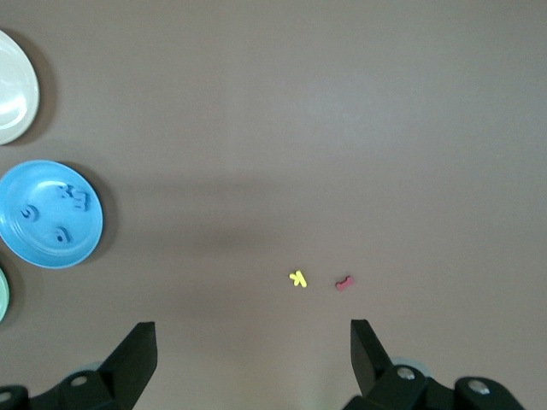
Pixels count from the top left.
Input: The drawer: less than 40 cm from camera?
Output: not in this picture
Input: At which pixel can you see a blue plate, and how far away, in centimetres?
Output: <43, 252>, 61.6 cm
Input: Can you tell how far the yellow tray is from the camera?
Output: not in the image
